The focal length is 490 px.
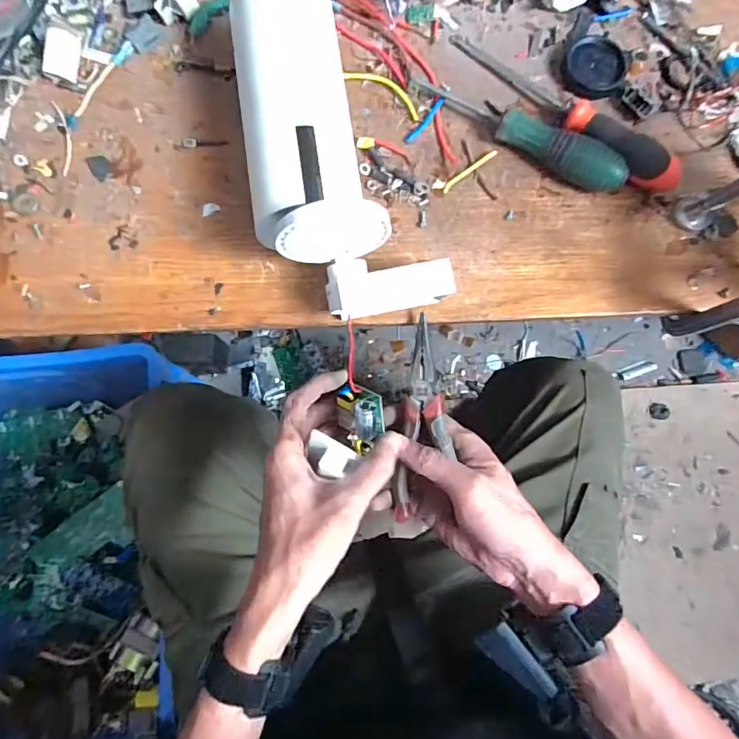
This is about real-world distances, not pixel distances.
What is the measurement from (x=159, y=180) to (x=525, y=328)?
37.36 inches

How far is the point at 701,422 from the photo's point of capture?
1.10 metres

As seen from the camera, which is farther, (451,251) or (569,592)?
(451,251)

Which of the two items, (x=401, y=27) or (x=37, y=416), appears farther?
(x=37, y=416)

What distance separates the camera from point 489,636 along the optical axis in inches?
14.39

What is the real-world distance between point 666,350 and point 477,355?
1.538ft

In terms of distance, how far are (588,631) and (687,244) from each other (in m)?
0.31

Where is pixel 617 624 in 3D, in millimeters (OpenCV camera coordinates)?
(168, 173, 329)

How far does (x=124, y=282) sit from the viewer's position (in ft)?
1.25

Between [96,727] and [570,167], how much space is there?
3.433 feet

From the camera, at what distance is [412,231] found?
39.7 cm

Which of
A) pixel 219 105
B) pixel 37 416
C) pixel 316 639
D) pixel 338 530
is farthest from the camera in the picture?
pixel 37 416

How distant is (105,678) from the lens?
0.82 meters

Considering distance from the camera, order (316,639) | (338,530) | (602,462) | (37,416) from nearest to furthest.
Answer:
(338,530) → (316,639) → (602,462) → (37,416)

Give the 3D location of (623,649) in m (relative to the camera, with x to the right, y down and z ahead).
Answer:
(0.170, 0.187, 0.324)

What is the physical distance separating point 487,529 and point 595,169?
0.960 ft

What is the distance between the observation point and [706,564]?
3.397 ft

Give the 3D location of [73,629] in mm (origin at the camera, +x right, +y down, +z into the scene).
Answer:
(-505, 442, 828)

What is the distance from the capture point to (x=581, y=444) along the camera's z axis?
519 mm

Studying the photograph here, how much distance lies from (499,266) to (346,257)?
5.21 inches

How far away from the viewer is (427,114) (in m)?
0.41

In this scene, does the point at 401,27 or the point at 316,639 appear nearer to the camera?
the point at 316,639

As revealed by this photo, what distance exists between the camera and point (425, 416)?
1.204 feet
